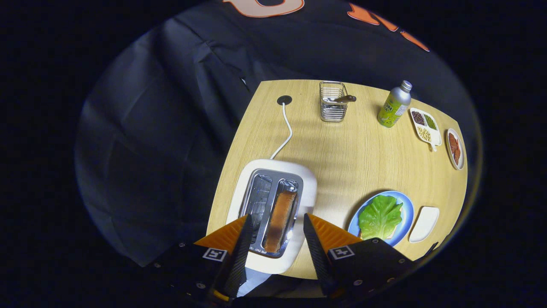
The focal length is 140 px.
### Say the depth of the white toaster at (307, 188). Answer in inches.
7.5 inches

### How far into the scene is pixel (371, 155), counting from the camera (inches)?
13.0 inches

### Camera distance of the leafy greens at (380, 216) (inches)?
9.5 inches

